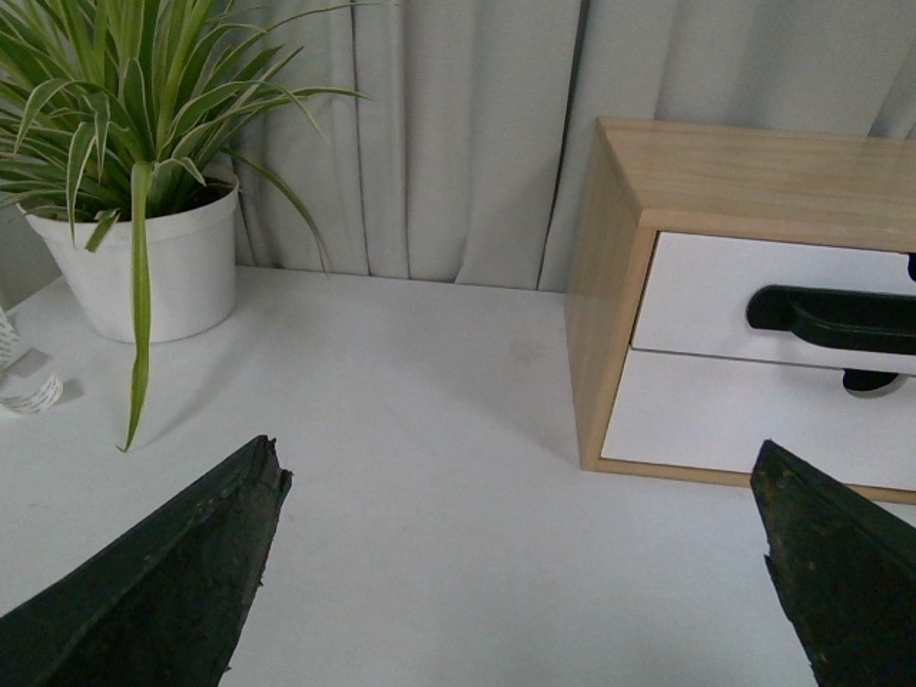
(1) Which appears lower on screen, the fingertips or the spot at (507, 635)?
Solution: the spot at (507, 635)
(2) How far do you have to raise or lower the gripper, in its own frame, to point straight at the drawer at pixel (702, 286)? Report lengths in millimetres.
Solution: down: 70 millimetres
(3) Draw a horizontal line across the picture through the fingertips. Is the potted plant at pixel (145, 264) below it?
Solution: no
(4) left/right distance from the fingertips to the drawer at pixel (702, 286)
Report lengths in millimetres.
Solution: right: 137 millimetres
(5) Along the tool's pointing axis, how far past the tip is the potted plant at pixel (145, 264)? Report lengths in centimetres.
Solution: roughly 30.4 centimetres
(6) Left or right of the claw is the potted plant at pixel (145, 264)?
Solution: left
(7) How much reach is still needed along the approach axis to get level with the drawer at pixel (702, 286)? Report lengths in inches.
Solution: roughly 9.3 inches
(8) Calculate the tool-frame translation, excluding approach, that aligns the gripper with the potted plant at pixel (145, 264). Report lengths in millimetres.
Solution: left: 233 millimetres, down: 82 millimetres
